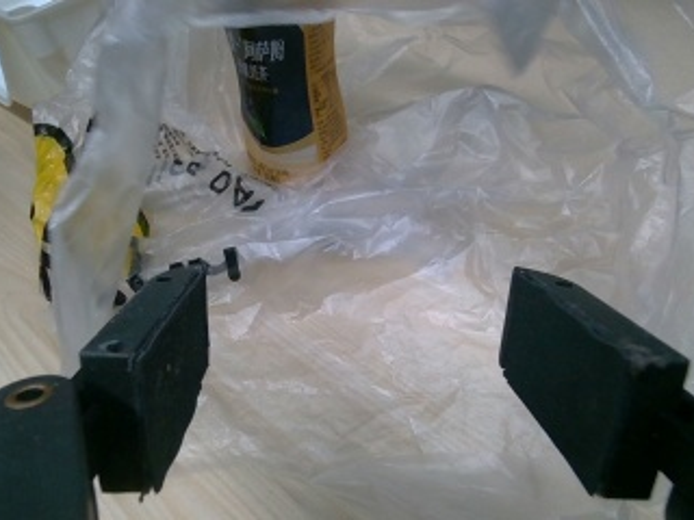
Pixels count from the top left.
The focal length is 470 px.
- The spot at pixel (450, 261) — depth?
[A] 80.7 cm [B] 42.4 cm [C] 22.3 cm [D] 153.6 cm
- [C] 22.3 cm
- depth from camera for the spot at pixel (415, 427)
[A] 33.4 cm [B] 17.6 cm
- [B] 17.6 cm
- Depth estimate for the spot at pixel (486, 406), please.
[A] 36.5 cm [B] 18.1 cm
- [B] 18.1 cm
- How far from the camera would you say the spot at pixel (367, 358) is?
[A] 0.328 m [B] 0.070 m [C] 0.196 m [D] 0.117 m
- [C] 0.196 m
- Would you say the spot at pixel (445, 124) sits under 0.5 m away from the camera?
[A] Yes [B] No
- [A] Yes
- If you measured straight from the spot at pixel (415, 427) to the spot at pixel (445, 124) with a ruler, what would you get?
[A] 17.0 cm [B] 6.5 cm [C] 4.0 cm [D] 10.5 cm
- [A] 17.0 cm
